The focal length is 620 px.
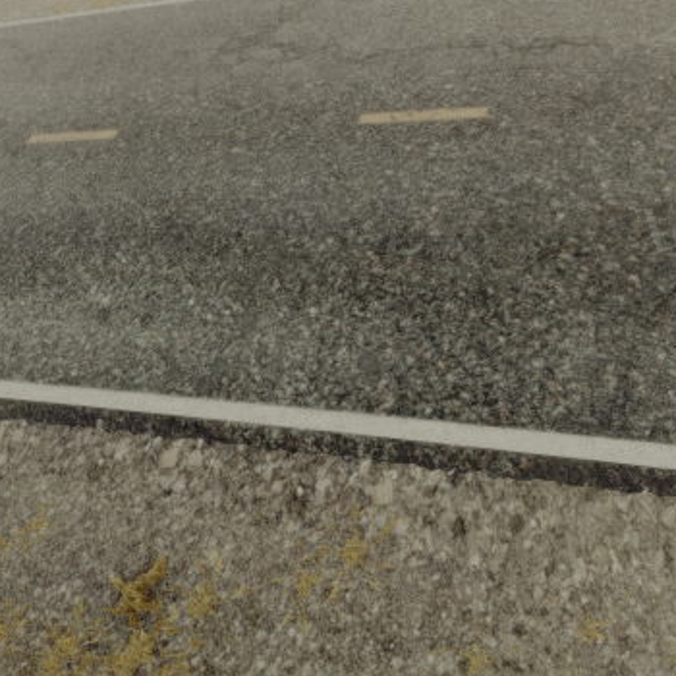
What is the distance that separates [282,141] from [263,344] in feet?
9.01

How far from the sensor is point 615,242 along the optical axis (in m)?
5.08

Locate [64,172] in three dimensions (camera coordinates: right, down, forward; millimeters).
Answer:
(-3491, -2184, 8240)

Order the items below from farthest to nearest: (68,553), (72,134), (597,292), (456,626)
(72,134)
(68,553)
(597,292)
(456,626)

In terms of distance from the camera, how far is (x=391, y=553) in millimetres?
4690

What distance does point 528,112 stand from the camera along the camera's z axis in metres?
6.18

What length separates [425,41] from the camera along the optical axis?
7459 mm

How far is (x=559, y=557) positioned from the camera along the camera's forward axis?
14.0ft

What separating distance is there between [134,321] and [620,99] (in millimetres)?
5462

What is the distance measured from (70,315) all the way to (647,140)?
612 centimetres

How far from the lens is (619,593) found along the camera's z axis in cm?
406

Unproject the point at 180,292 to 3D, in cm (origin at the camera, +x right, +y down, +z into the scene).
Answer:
(-156, -50, 648)

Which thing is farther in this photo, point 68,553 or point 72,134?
point 72,134

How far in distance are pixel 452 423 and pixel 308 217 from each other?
2.77 metres

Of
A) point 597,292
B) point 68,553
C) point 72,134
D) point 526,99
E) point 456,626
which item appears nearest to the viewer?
point 456,626

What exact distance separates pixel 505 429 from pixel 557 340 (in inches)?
33.2

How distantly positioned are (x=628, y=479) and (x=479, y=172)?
3210 mm

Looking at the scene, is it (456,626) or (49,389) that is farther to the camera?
(49,389)

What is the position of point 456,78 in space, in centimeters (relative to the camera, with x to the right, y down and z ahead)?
(140, -307, 686)

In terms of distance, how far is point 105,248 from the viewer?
7.20 metres

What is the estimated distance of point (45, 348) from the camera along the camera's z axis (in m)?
6.72

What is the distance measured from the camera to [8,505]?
6061 millimetres

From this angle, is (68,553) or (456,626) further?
(68,553)
